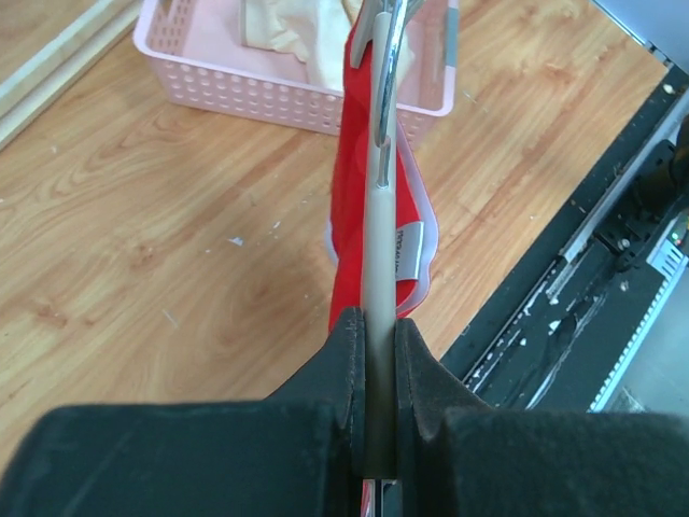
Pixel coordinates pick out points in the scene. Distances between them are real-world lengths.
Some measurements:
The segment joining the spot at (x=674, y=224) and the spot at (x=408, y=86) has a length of 37.8 centimetres.
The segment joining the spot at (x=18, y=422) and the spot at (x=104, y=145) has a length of 25.6 centimetres.
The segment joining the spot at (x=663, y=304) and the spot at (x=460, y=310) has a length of 25.7 centimetres.
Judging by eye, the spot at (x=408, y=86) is 54.6 centimetres from the camera.
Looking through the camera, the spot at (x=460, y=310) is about 47.4 centimetres away.
